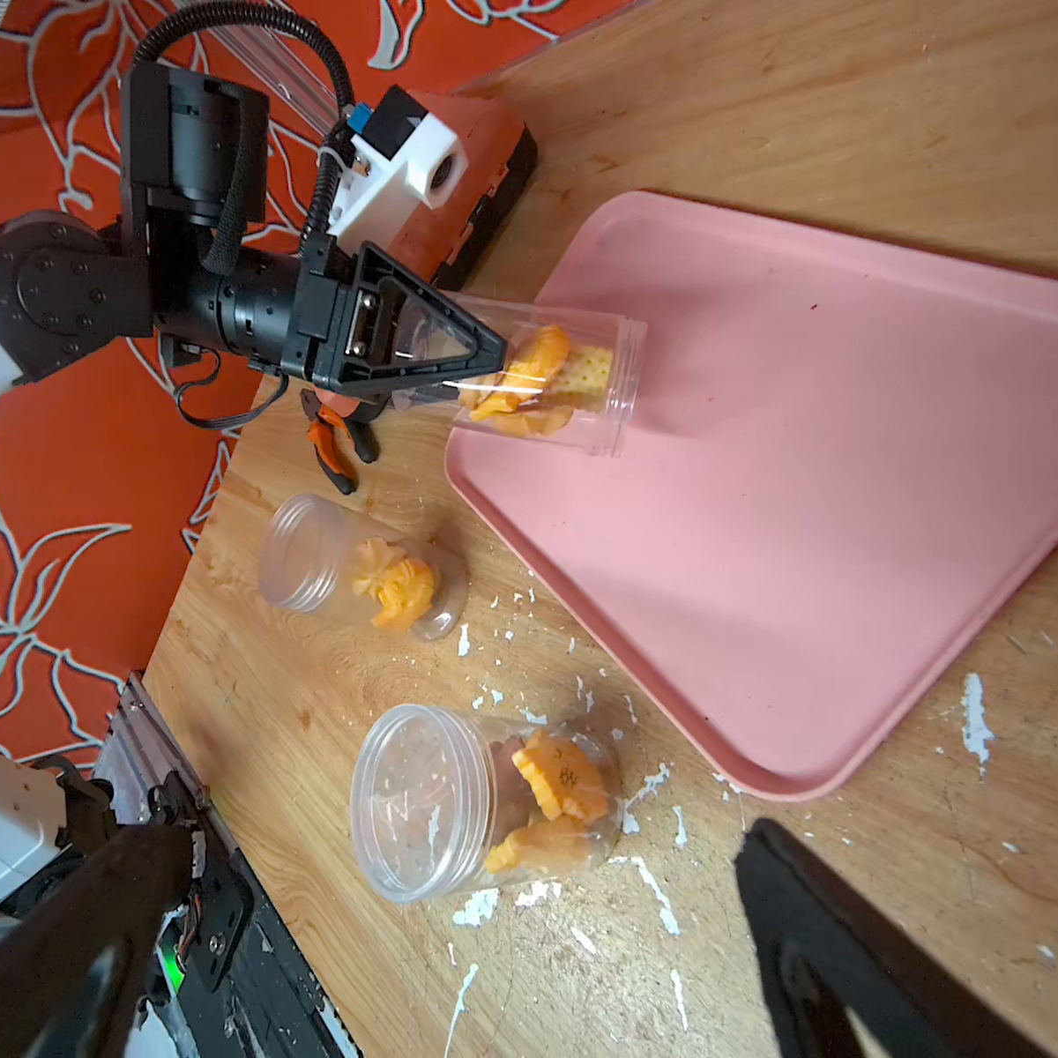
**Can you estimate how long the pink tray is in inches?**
12.5 inches

